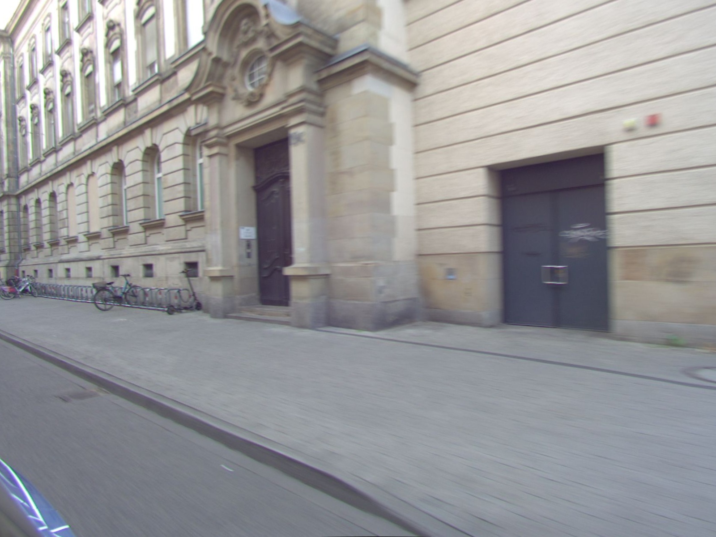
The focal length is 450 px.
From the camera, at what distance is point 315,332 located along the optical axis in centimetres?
880

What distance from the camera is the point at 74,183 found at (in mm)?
23362

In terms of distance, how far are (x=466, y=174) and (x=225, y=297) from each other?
6662mm

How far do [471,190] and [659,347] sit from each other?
13.5ft

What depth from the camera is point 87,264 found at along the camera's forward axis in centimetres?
2151

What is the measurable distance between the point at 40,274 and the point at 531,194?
29338 millimetres

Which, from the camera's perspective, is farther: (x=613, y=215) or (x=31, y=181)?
(x=31, y=181)

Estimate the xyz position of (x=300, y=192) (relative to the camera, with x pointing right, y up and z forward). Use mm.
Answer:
(-1161, 1516, 9222)

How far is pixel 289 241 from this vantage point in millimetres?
10857

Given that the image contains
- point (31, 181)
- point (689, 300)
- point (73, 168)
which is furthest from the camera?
point (31, 181)

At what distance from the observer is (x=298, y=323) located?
929 cm

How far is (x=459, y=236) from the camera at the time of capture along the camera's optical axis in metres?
8.90

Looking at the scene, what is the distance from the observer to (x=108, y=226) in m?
20.2

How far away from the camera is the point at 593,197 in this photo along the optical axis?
25.3ft

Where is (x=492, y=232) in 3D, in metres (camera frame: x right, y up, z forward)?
(2.67, 0.70, 8.69)

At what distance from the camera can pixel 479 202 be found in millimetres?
8572

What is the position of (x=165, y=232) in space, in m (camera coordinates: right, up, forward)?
(-6.87, 1.24, 16.27)

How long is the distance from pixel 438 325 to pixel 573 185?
11.9 ft

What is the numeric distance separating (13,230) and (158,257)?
76.0 feet

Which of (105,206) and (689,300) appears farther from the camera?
(105,206)

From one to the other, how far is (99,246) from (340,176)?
16612 millimetres

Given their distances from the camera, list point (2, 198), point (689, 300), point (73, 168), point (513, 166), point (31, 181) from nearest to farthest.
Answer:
point (689, 300)
point (513, 166)
point (73, 168)
point (31, 181)
point (2, 198)

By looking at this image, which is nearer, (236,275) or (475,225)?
(475,225)
